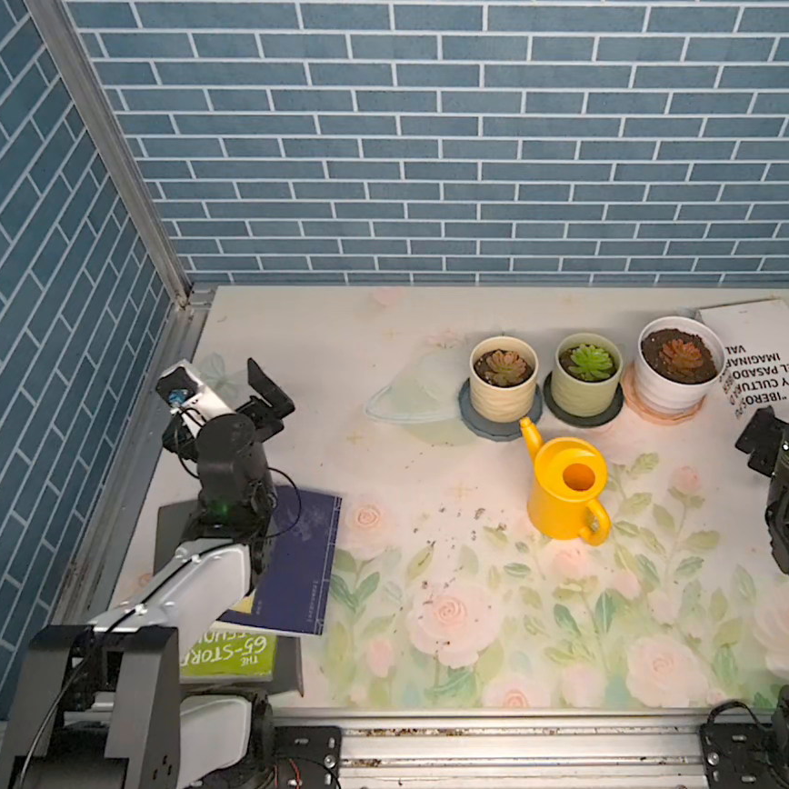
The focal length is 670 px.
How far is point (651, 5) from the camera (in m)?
0.887
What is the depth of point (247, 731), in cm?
64.5
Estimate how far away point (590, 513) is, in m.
0.852
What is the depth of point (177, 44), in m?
0.921
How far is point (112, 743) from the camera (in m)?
0.418
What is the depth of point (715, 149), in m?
1.055
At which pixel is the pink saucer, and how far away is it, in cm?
(667, 418), 104.1 cm
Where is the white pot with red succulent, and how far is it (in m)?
(680, 363), 0.997 m
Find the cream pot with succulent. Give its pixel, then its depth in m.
(504, 364), 1.010 m
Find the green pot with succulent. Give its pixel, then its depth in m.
(587, 366), 1.013 m
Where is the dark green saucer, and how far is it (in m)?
(550, 404), 1.054 m
